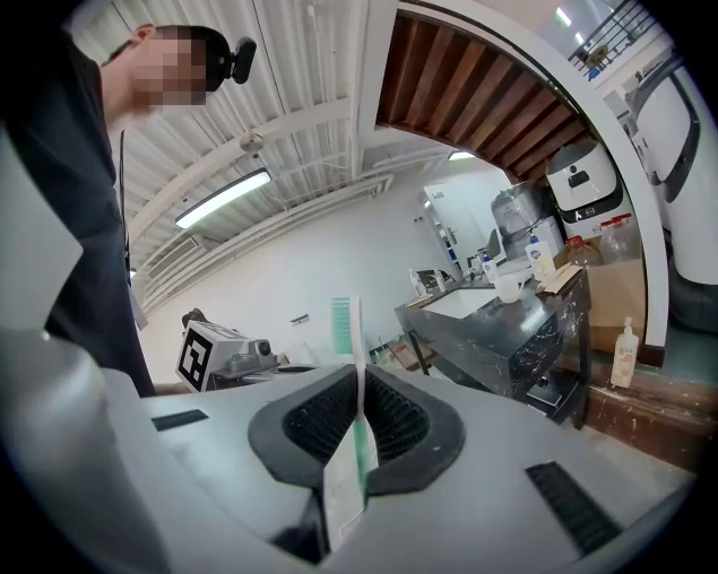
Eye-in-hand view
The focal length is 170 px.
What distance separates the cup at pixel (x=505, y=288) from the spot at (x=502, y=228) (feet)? Roughly 5.0 feet
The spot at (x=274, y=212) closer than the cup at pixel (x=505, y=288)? No
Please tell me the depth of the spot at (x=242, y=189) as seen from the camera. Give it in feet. Roughly 4.7 feet
